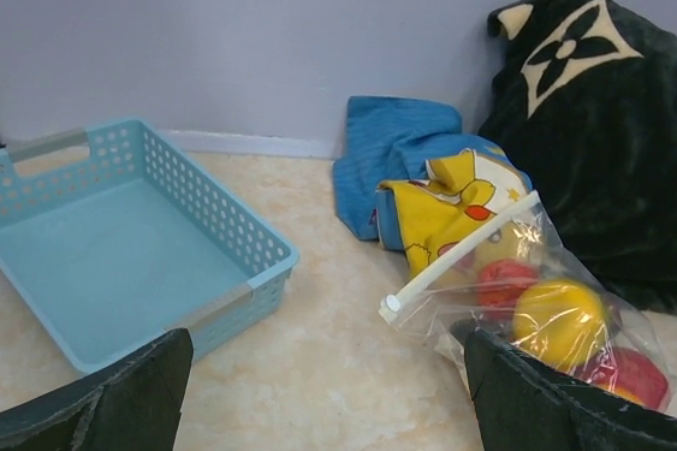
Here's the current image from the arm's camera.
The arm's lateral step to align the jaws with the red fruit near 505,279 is 0.167m right.
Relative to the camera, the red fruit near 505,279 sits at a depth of 0.443m.
